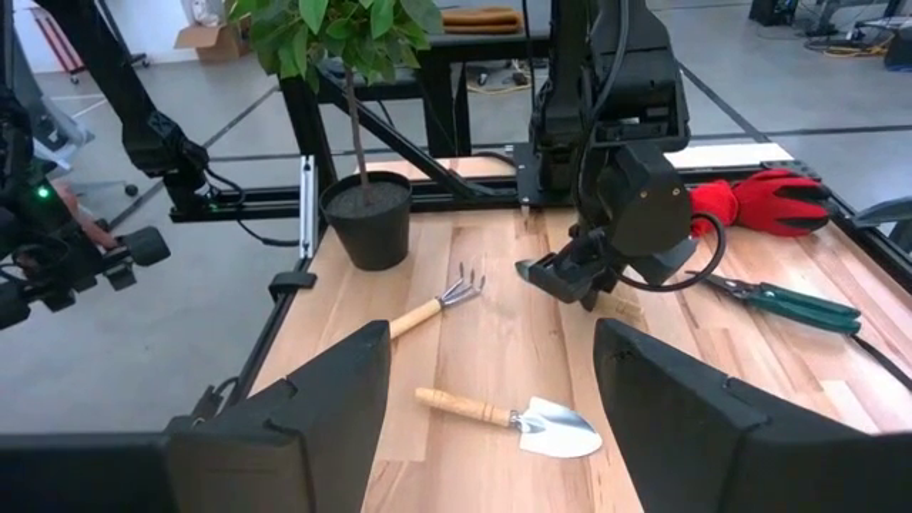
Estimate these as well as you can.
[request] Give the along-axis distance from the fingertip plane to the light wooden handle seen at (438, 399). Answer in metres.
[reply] 0.264 m
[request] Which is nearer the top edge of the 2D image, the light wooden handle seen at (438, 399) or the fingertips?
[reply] the fingertips
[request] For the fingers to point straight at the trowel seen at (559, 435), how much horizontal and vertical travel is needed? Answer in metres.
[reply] right by 0.085 m; down by 0.234 m
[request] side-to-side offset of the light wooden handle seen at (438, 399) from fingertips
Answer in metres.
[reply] left by 0.023 m
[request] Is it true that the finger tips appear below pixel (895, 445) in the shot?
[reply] no
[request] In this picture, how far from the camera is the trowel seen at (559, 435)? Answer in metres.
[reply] 0.409 m
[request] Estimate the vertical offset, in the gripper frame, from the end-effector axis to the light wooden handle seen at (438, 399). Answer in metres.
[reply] down by 0.220 m
